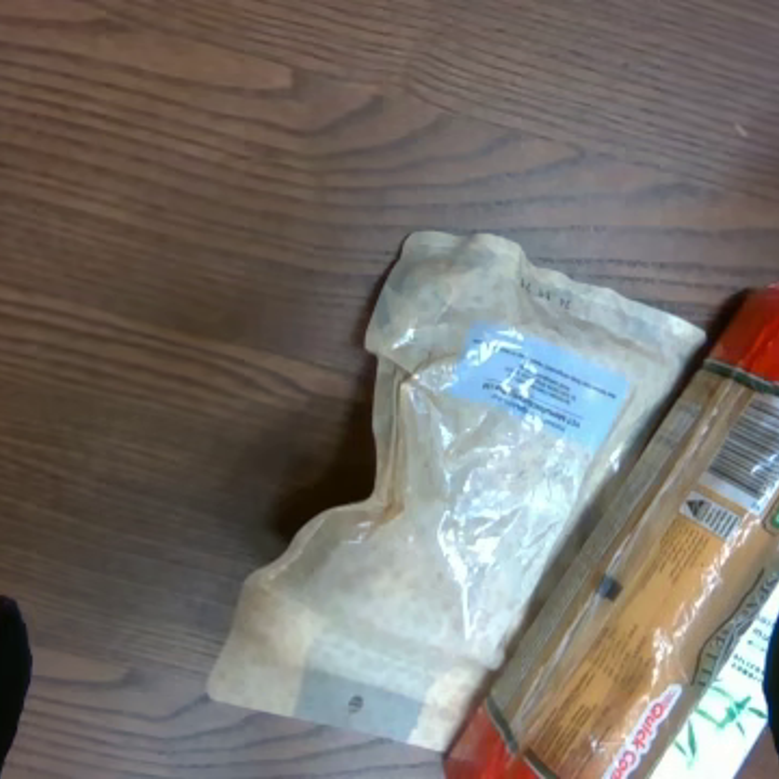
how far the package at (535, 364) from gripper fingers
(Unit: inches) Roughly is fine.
approximately 8 inches
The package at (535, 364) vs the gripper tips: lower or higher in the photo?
higher
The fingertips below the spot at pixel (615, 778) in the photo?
no
